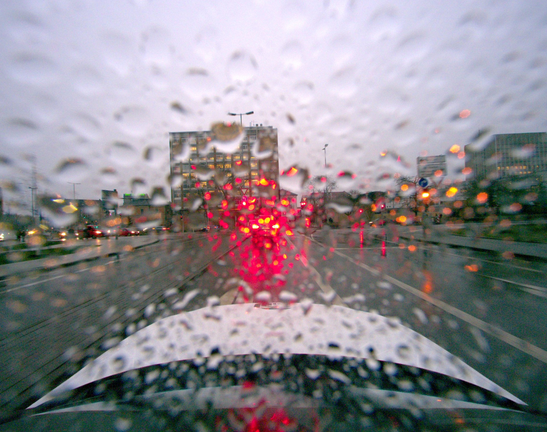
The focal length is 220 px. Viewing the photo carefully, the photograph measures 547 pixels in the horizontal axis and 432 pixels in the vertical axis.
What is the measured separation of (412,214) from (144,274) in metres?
15.8

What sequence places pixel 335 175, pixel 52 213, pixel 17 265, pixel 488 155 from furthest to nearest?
1. pixel 52 213
2. pixel 335 175
3. pixel 488 155
4. pixel 17 265

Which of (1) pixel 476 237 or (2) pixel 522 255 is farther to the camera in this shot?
(1) pixel 476 237

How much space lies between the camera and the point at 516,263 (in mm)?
7084

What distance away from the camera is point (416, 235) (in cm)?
1490

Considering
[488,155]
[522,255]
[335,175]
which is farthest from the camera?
[335,175]

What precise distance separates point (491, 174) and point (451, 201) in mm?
2296

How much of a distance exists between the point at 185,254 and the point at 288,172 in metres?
17.4

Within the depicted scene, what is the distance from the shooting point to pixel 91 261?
395 inches

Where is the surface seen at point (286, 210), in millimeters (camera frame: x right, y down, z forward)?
(1340, -503, 22453)

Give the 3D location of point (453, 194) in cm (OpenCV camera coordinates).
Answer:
(1115, -133, 1406)

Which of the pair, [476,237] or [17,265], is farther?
[476,237]

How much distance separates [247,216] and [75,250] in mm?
13607

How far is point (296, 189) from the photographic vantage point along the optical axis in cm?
2540

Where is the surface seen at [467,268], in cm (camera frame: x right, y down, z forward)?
(1157, 311, 1349)

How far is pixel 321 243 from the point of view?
2191 cm

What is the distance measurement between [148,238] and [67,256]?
57.1 meters

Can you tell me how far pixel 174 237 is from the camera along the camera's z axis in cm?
6578

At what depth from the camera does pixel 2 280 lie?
667 cm

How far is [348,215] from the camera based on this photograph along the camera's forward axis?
182ft

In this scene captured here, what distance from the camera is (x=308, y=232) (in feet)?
72.9

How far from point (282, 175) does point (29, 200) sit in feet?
65.7

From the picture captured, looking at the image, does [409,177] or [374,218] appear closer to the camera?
[409,177]
